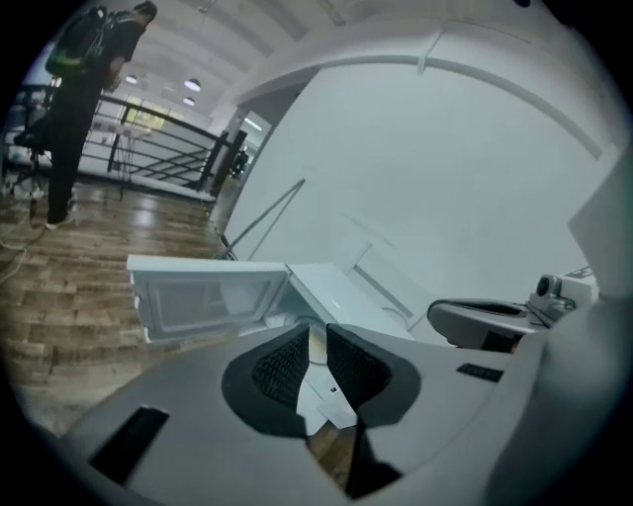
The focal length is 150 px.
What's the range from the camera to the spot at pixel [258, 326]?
0.462 m

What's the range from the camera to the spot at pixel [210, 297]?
0.277 m

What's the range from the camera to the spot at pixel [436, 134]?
0.475 m

